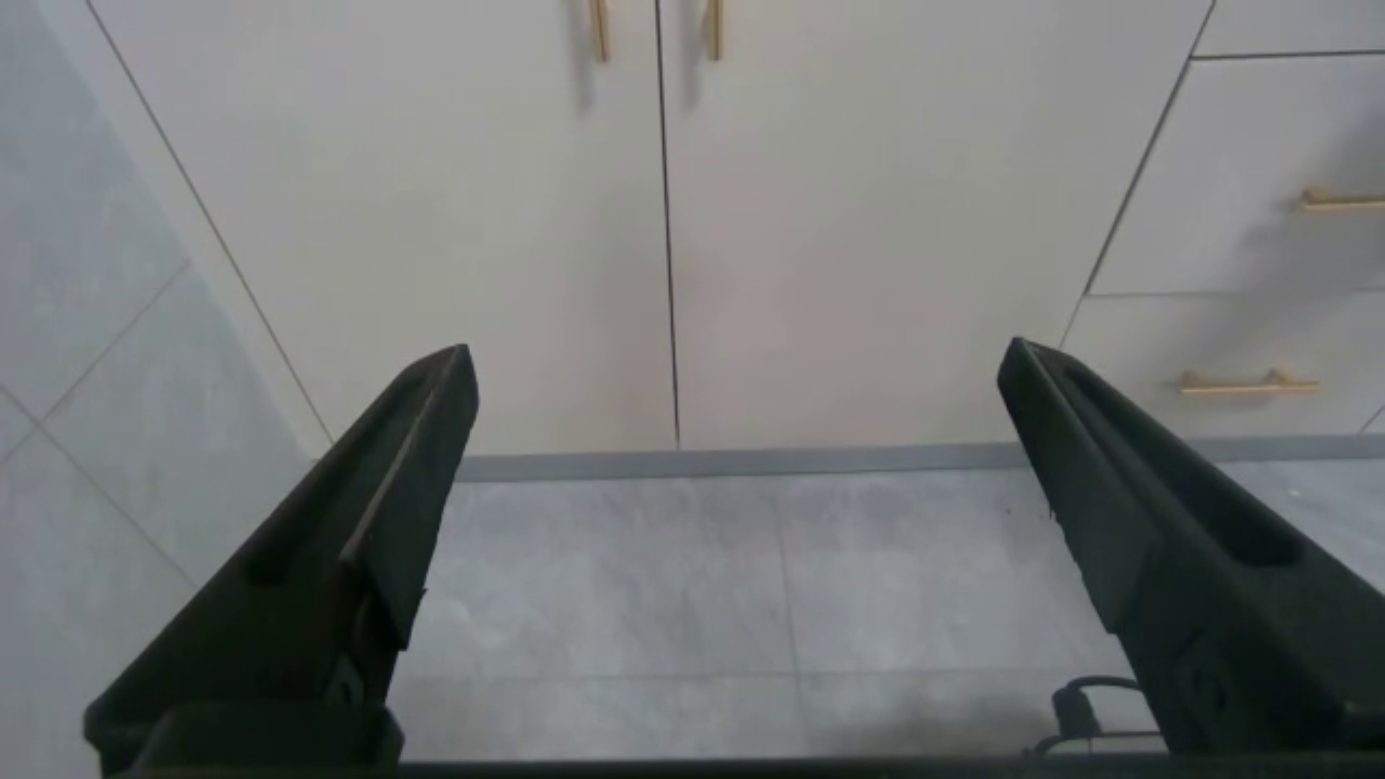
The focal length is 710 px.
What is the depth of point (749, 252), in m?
0.681
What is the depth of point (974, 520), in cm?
94.1
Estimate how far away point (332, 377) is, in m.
0.775
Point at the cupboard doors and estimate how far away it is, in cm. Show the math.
Pixel: (866, 195)
Opposite edges: (671, 225), (1109, 225)
Span in pixels = 1109 - 671 = 438 px
Physical span ≈ 41.9 cm
Distance from the camera = focal length * physical span / span in pixels = 710 * 41.9 / 438 = 67.9 cm
